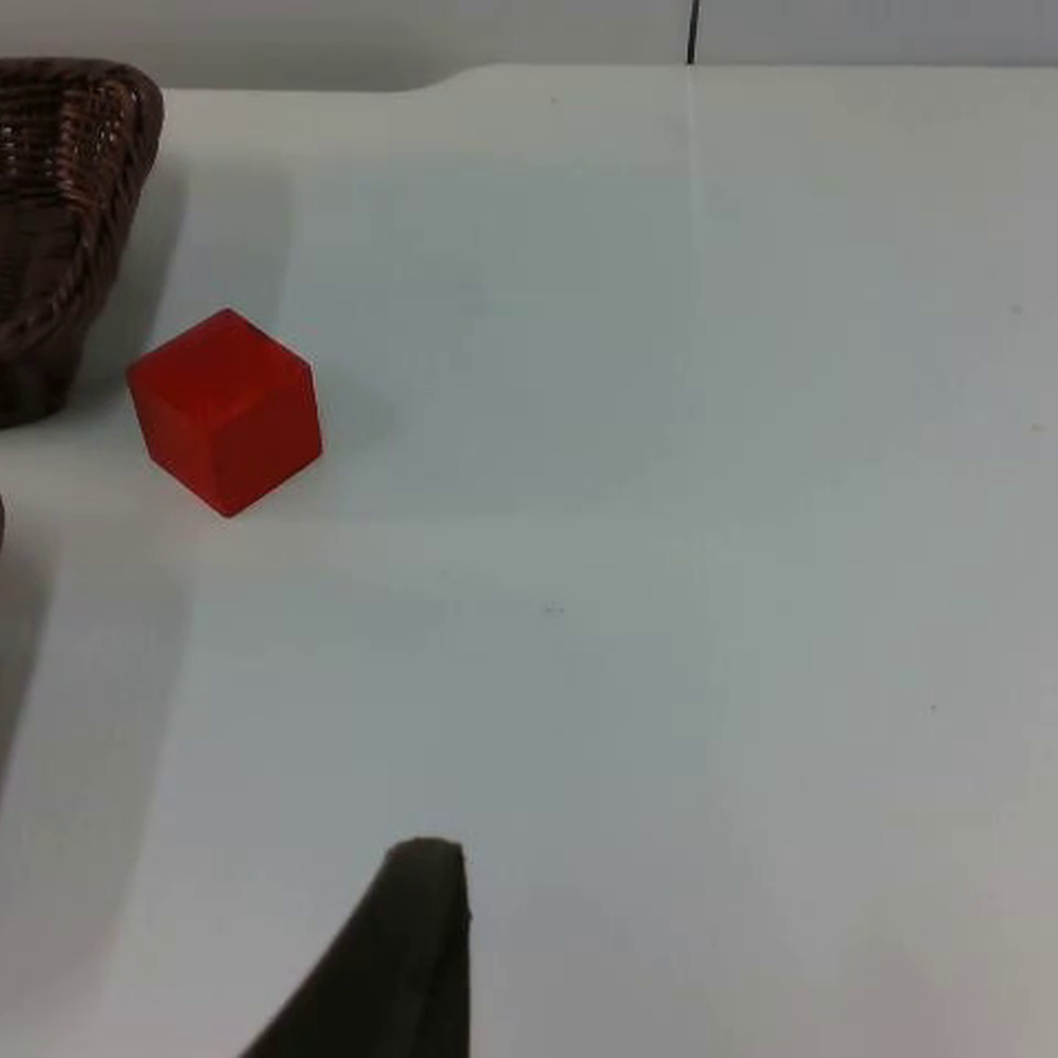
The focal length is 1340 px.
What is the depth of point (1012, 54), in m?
0.722
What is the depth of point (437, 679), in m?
0.467
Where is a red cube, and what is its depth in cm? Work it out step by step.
Pixel: (223, 408)
Edges: (185, 333), (275, 487)
Size in pixels = √((275 - 185)² + (487 - 333)²) = 178 px
True size ≈ 6.7 cm
Distance = focal length · true size / size in pixels = 1340 · 6.7 / 178 = 50.4 cm
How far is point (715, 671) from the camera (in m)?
0.470
